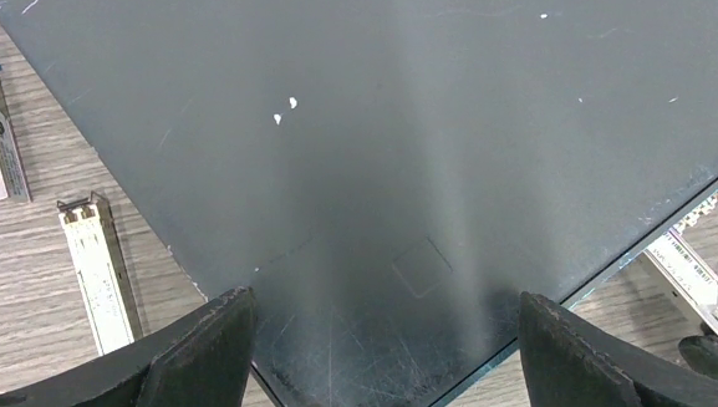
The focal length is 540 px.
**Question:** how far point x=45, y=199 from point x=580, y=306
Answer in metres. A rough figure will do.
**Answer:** roughly 0.20 m

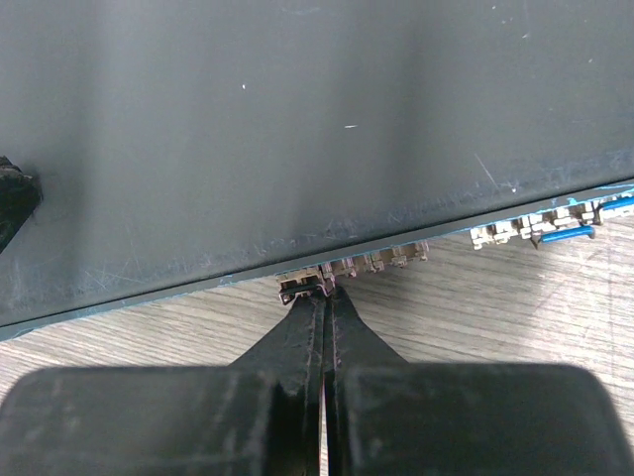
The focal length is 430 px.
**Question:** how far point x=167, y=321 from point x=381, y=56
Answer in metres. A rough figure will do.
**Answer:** roughly 0.13 m

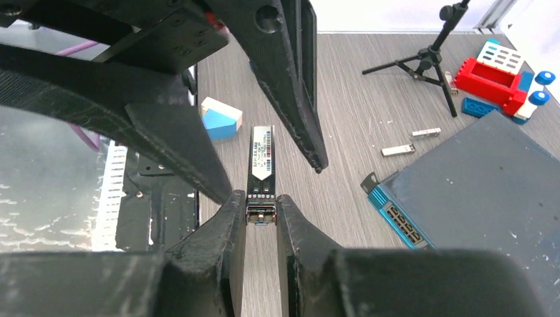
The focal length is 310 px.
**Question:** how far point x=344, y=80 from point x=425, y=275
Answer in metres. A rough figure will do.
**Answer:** roughly 0.59 m

